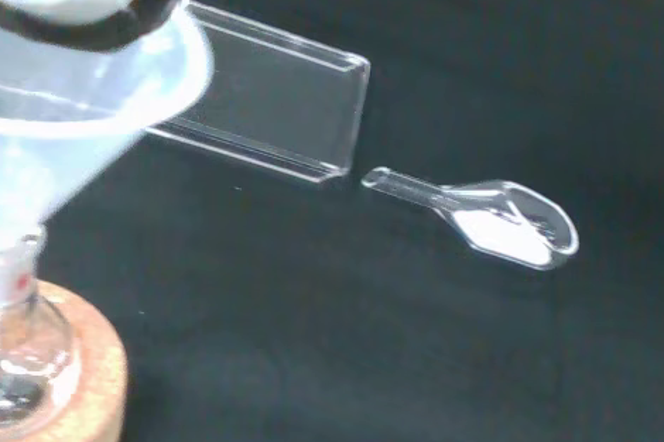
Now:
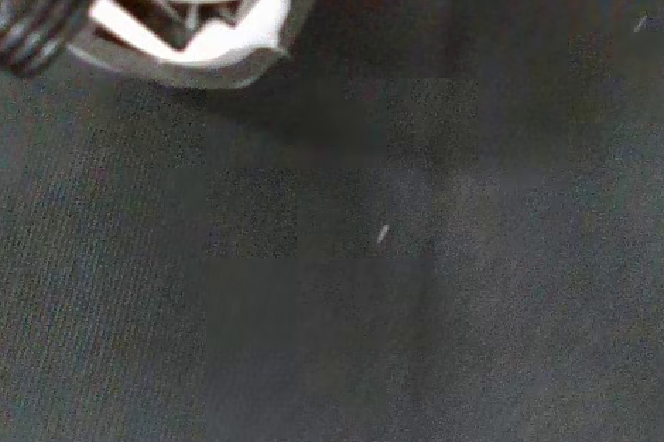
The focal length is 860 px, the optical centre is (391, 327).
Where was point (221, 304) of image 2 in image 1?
[509, 371]
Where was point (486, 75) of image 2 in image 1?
[575, 308]
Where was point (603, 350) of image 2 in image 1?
[618, 397]
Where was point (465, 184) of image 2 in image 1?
[573, 342]
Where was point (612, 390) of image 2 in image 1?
[622, 408]
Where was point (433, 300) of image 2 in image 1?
[568, 376]
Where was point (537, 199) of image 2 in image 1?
[595, 349]
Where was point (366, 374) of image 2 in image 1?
[552, 396]
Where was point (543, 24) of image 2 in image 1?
[591, 292]
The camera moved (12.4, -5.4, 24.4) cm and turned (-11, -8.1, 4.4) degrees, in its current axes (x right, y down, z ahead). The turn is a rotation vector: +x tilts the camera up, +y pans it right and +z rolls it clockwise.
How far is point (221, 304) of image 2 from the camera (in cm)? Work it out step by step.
Match in image 1: (509, 371)
Lens distortion: small
Without the rotation = (509, 371) rotated by (11, 8.1, -4.4) degrees = (635, 189)
Parallax in x = 635 − 221 = 414 px
Pixels from centre = 635 − 391 = 244 px
Depth = (focal length × move right − pixels from centre × move ahead) ÷ parallax = (860 × 12.4 − 244 × 24.4) ÷ 414 = (10664 − 5953.6) ÷ 414 = 4710.4 ÷ 414 = 11.4 cm
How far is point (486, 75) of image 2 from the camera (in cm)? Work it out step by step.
Match in image 1: (575, 308)
Lens distortion: small
Without the rotation = (575, 308) rotated by (11, 8.1, -4.4) degrees = (705, 115)
Parallax in x = 705 − 486 = 219 px
Pixels from centre = 705 − 391 = 314 px
Depth = (focal length × move right − pixels from centre × move ahead) ÷ parallax = (860 × 12.4 − 314 × 24.4) ÷ 219 = (10664 − 7661.6) ÷ 219 = 3002.4 ÷ 219 = 13.7 cm
